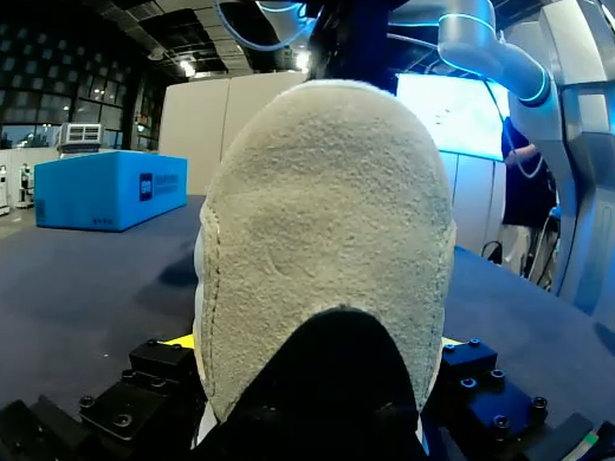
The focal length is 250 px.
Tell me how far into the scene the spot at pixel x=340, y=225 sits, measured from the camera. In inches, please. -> 3 inches
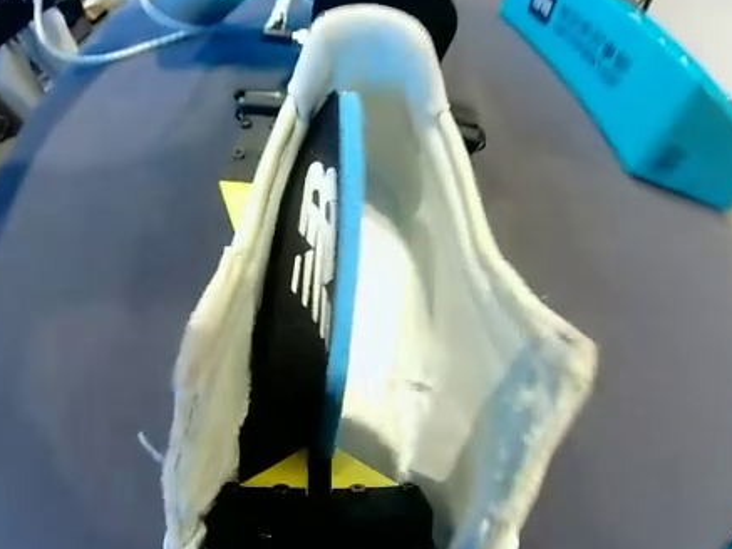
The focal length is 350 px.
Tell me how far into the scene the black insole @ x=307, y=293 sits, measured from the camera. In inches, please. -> 4 inches
